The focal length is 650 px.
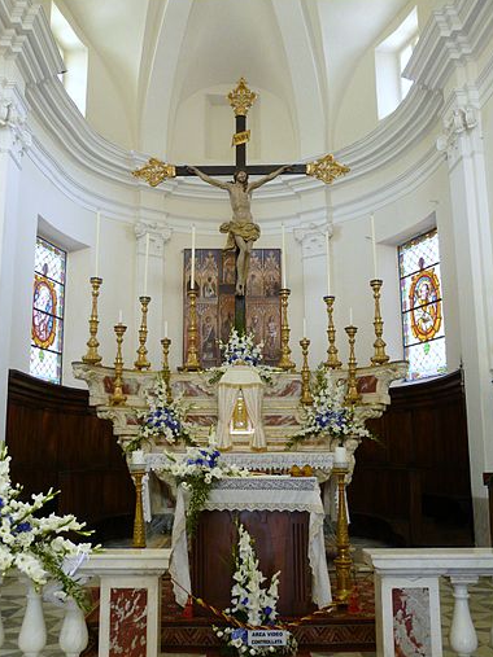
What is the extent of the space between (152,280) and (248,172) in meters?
3.05

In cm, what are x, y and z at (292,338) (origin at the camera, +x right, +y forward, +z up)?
(86, 1213, -20)

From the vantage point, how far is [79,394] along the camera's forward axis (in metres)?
10.3

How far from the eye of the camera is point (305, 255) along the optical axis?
40.1 feet

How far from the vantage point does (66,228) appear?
1084cm

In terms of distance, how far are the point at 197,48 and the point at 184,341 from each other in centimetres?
577

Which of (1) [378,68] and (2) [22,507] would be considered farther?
(1) [378,68]

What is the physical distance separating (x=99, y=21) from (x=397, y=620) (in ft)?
37.8

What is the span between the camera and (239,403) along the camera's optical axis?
25.4 feet

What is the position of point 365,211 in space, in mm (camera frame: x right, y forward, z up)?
(2148, 11838, 2111)

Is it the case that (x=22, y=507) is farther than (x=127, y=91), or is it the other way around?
(x=127, y=91)

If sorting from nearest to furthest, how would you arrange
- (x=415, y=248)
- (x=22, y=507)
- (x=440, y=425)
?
(x=22, y=507), (x=440, y=425), (x=415, y=248)

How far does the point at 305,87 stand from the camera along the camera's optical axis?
12524 millimetres

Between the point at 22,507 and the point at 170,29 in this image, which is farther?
the point at 170,29

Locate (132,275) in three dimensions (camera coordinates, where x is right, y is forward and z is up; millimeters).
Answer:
(-2110, 11982, 985)

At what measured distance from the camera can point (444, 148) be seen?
29.8ft

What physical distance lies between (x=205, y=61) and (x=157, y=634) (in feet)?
39.1

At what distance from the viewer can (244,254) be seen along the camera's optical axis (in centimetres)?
953

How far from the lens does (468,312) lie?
8.23 metres

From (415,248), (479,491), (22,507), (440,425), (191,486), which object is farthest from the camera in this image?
(415,248)

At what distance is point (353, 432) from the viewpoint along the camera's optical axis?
7.40m

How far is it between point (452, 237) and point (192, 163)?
5919 millimetres

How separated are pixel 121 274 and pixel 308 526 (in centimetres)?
771
